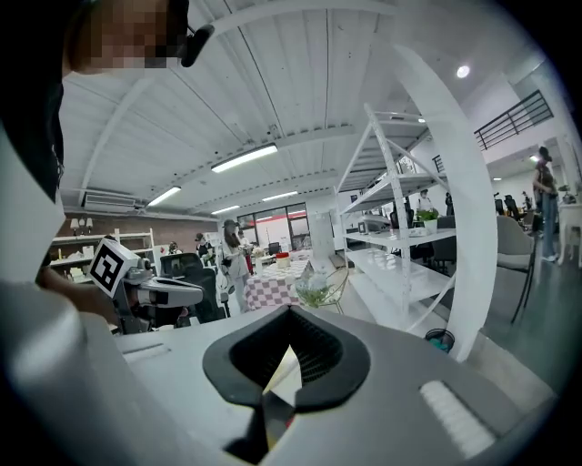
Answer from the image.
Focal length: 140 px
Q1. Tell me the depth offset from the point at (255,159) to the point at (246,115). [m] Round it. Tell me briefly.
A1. Estimated -1.2 m.

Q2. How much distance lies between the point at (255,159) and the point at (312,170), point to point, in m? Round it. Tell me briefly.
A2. Close to 1.8 m.

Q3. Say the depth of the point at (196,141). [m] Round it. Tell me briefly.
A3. The camera is 1.7 m from the point at (196,141).

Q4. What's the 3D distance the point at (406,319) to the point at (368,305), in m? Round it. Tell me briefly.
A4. About 0.9 m, straight-line.

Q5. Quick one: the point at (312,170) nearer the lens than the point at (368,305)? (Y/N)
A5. N.

